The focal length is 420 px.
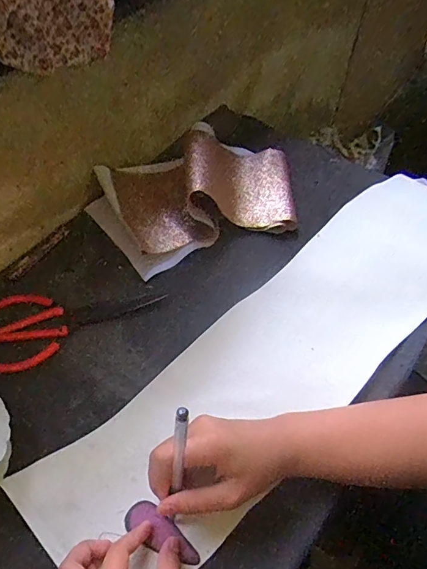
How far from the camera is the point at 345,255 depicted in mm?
538

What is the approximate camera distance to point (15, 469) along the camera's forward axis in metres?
0.349

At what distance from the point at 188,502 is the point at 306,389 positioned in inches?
7.03

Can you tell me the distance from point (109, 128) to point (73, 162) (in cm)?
7.2

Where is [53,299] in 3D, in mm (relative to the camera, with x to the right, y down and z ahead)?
(-186, 19, 480)

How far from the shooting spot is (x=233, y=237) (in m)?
0.560

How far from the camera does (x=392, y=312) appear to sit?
493mm

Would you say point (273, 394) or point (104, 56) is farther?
point (104, 56)

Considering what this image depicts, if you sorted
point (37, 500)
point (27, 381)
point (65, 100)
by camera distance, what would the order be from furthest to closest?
point (65, 100) → point (27, 381) → point (37, 500)

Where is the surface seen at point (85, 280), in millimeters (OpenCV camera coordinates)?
(-154, -2, 503)

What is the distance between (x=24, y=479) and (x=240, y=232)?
0.381 metres

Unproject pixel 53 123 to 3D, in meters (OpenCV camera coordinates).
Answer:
(-0.181, -0.175, 0.496)

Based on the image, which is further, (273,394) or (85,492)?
(273,394)

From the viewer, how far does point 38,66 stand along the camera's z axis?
457mm

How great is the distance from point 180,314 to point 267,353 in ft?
0.373

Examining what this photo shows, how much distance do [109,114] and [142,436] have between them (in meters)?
0.398

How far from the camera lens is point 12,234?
1.643 feet

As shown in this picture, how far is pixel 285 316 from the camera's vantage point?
1.556 ft

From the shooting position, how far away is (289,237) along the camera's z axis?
0.571 metres

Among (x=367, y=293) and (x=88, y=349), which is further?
(x=367, y=293)

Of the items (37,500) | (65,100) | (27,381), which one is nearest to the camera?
(37,500)

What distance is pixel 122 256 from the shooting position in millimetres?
529

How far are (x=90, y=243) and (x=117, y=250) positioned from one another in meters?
0.042
